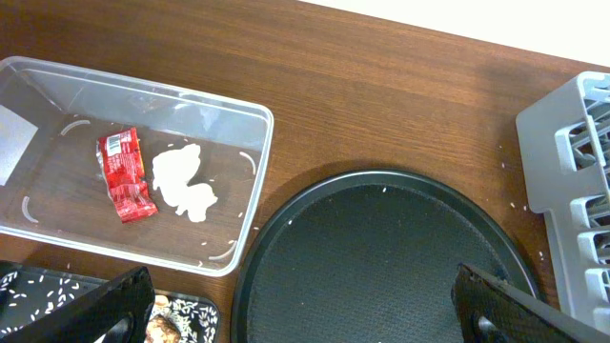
fingers to the red wrapper forward along the tool axis - 288 mm.
gripper lateral delta to the red wrapper - Left: 237 mm.
